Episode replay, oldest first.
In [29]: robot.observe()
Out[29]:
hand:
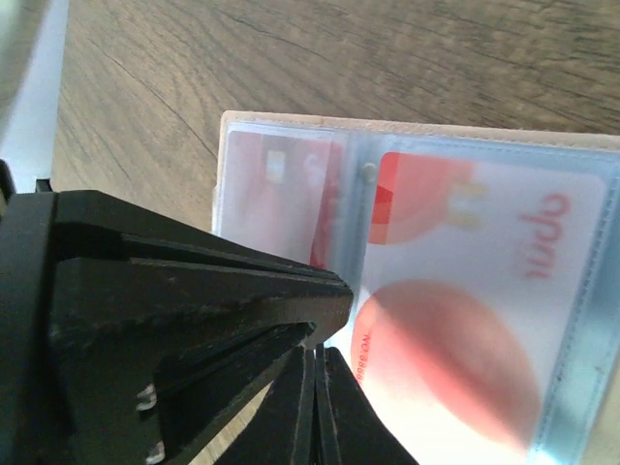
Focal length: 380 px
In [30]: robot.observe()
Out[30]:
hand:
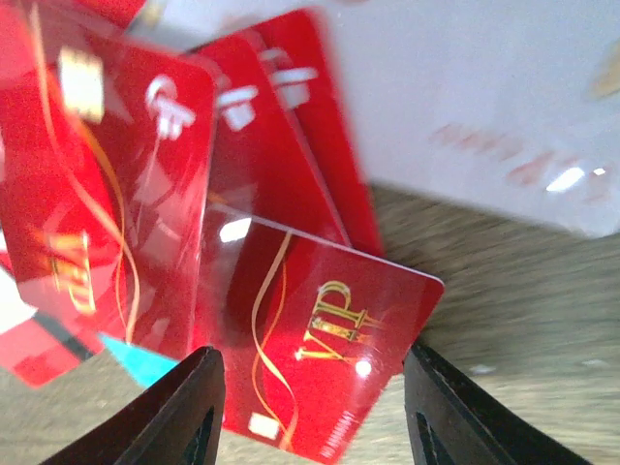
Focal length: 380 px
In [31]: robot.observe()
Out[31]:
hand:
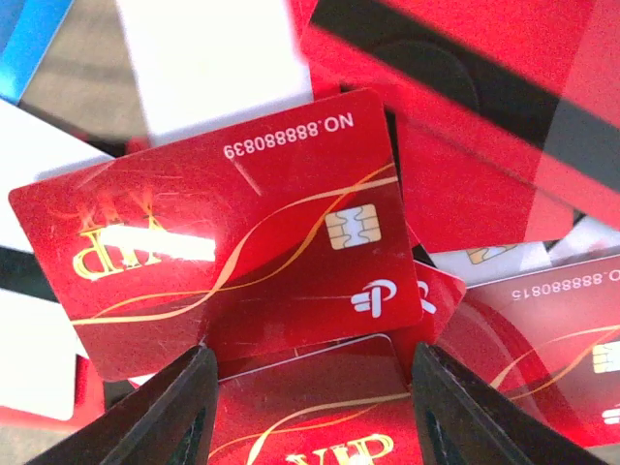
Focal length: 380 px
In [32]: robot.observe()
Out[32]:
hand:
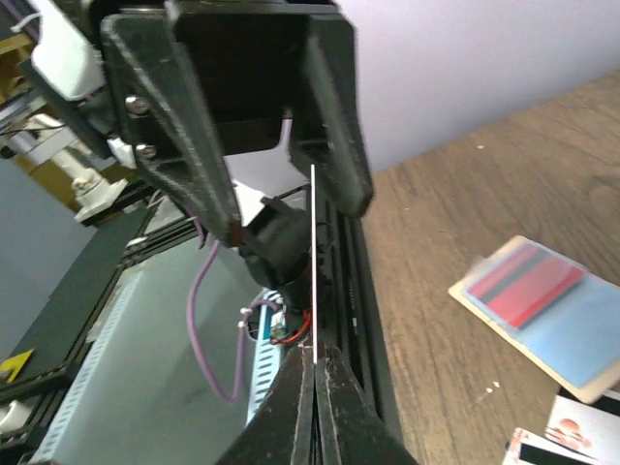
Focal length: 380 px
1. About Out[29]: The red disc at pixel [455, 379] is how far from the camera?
10.0cm
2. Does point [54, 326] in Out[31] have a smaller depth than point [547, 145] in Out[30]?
no
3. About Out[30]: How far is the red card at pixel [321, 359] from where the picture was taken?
9.3cm
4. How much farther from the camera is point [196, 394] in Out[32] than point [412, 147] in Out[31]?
40.6cm
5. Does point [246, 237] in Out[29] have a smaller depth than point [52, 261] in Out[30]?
no
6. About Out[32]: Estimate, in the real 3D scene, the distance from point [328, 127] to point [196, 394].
45.2cm
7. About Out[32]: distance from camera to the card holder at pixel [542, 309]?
34.5cm
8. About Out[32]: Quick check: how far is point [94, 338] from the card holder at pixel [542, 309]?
74.0cm
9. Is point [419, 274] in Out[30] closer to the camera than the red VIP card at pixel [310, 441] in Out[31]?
yes
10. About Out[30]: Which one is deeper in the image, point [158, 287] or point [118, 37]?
point [158, 287]
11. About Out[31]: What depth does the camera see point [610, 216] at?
8.2cm
